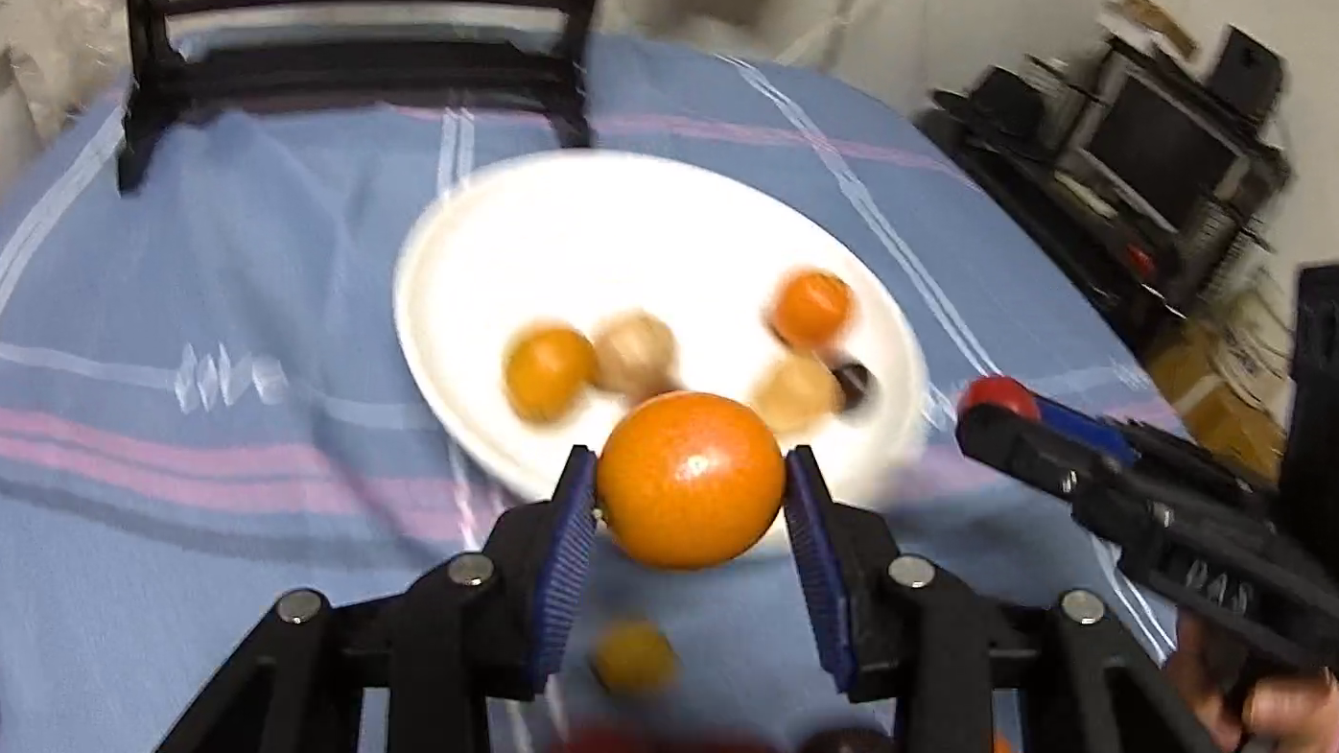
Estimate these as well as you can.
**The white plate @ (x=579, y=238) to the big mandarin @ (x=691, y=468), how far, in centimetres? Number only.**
23.9

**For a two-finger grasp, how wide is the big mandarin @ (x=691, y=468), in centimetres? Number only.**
3.7

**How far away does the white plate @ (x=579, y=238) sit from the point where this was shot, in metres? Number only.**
0.326

